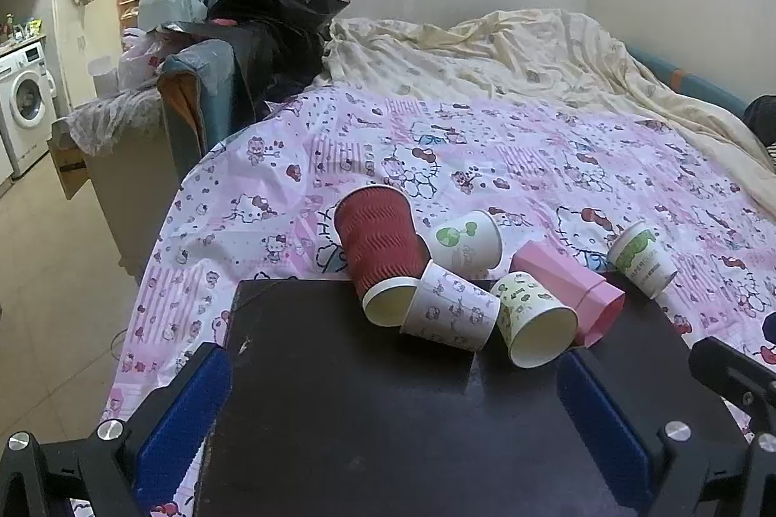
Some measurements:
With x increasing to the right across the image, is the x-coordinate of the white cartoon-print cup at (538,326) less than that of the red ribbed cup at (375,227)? No
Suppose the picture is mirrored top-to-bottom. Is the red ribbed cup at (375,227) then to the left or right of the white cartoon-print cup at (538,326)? Left
